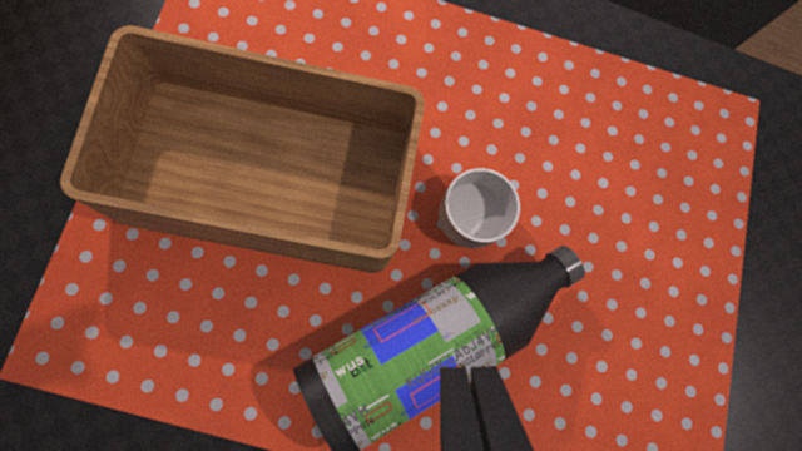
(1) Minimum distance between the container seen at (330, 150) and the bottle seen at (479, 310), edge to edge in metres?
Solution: roughly 0.032 meters
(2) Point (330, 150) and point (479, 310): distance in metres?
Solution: roughly 0.179 meters
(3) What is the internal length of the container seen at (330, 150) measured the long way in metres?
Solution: roughly 0.207 meters
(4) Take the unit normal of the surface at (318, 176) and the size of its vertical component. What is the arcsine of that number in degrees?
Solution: roughly 90 deg
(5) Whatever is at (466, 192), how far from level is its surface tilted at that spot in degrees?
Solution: roughly 1 deg
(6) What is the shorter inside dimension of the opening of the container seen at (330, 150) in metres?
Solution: roughly 0.114 meters
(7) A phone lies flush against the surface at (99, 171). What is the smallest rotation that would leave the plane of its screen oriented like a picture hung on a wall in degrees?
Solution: roughly 0 deg
